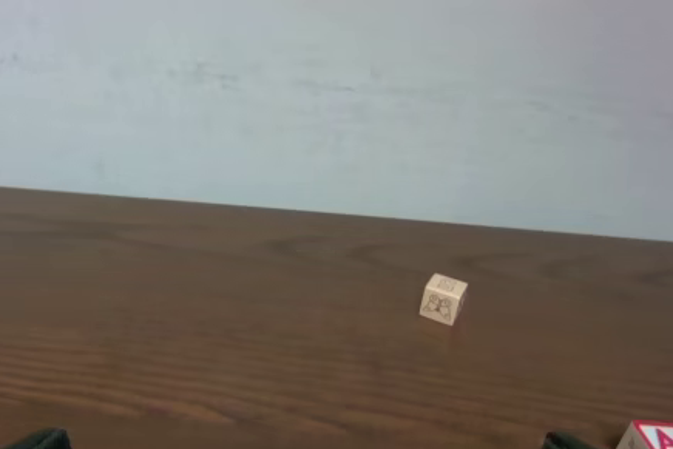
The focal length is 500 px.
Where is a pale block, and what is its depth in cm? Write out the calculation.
Location: (442, 301)
Endpoints: (435, 320), (449, 278)
Apparent size = sqrt((449 - 435)^2 + (320 - 278)^2) = 44 px
Physical size ≈ 3.8 cm
Distance = focal length * physical size / apparent size = 500 * 3.8 / 44 = 43.2 cm
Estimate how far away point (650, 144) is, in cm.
59.4
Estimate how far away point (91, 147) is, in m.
0.62
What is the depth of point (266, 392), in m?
0.35
